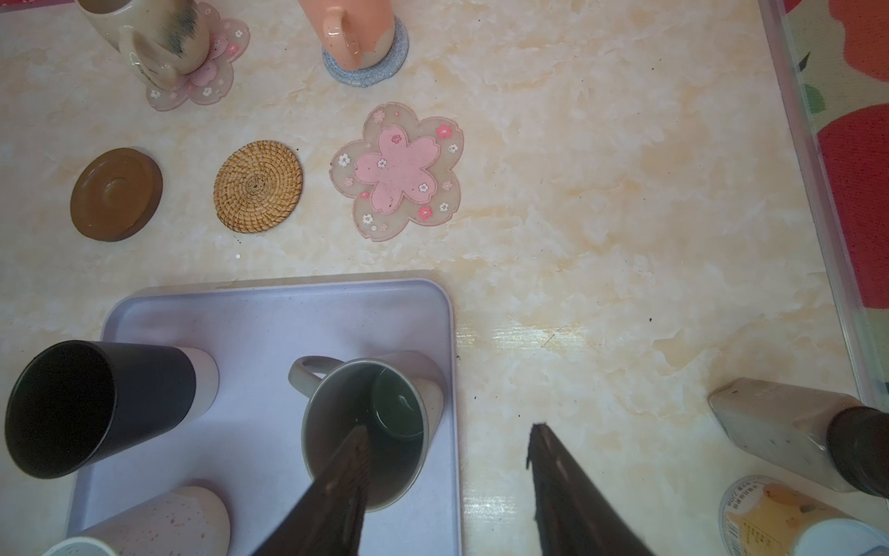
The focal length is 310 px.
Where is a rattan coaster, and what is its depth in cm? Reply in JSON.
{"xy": [257, 188], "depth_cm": 35.9}
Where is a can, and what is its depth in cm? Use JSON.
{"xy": [773, 522], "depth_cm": 21.7}
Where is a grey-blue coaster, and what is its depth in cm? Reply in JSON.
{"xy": [372, 78], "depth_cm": 37.2}
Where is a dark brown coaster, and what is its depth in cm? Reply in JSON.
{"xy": [118, 188], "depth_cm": 37.7}
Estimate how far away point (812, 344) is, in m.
0.273
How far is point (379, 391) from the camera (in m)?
0.296
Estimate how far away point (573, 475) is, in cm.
7.2
